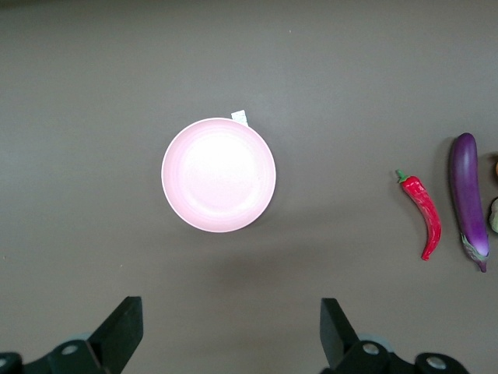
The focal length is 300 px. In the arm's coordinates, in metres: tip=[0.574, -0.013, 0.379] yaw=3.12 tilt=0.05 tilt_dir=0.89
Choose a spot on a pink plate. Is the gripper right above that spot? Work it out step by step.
Pink plate: at (219, 174)
Where the gripper would land: (251, 199)
Gap right in the picture ≈ -0.058 m
Gap up in the picture ≈ 0.044 m
Picture right, in the arm's axes = (cos(yaw), sin(yaw)) = (cos(3.12), sin(3.12)) = (-1.000, 0.022)
Picture up, in the arm's axes = (-sin(yaw), cos(yaw)) = (-0.022, -1.000)
Move = gap right × picture right + gap up × picture up = -0.058 × (-1.000, 0.022) + 0.044 × (-0.022, -1.000) = (0.057, -0.045) m
Target = tip + move = (0.574, -0.013) + (0.057, -0.045) = (0.631, -0.058) m
Length of the move = √(0.057² + (-0.045)²) = 0.073 m
Lined up (within 0.02 m)? 0.073 ≥ 0.02, so no
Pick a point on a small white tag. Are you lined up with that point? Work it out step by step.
Small white tag: at (240, 118)
Where the gripper would land: (251, 199)
Gap right in the picture ≈ -0.018 m
Gap up in the picture ≈ 0.143 m
Picture right, in the arm's axes = (cos(yaw), sin(yaw)) = (cos(3.12), sin(3.12)) = (-1.000, 0.022)
Picture up, in the arm's axes = (-sin(yaw), cos(yaw)) = (-0.022, -1.000)
Move = gap right × picture right + gap up × picture up = -0.018 × (-1.000, 0.022) + 0.143 × (-0.022, -1.000) = (0.015, -0.143) m
Target = tip + move = (0.574, -0.013) + (0.015, -0.143) = (0.589, -0.156) m
Length of the move = √(0.015² + (-0.143)²) = 0.144 m
Lined up (within 0.02 m)? 0.144 ≥ 0.02, so no
